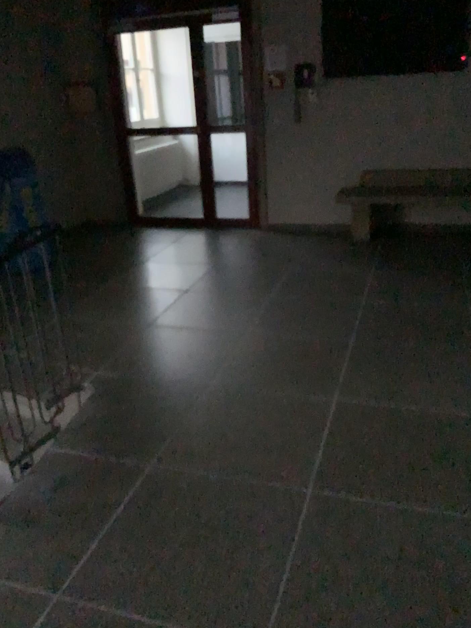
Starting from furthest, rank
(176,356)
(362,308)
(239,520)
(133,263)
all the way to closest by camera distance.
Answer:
1. (133,263)
2. (362,308)
3. (176,356)
4. (239,520)

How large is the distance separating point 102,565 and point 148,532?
0.64ft

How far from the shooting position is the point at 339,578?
173cm

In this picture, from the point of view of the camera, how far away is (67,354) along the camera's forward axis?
3.35 meters

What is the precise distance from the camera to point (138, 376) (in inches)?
120

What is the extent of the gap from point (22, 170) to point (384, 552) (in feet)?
14.1

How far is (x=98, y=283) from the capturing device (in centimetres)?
453

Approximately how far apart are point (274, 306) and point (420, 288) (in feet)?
3.63

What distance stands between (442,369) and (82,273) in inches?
125

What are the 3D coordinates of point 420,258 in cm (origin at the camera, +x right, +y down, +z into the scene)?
(155, -47, 455)

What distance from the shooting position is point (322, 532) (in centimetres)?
191

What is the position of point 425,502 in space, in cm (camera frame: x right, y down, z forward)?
(70, 69, 201)

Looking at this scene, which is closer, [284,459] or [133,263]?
[284,459]

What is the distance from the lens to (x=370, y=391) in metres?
2.74

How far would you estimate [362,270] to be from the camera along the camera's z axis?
14.5ft

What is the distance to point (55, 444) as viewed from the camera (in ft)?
8.24

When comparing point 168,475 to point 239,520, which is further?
point 168,475

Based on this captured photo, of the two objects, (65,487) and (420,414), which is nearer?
(65,487)

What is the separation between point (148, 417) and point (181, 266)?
230 centimetres

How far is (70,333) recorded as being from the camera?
3629 mm

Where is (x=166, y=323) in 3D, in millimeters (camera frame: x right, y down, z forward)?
(-470, 67, 3669)

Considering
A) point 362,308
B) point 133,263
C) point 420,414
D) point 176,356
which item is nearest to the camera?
point 420,414

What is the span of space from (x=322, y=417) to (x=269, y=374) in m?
0.49
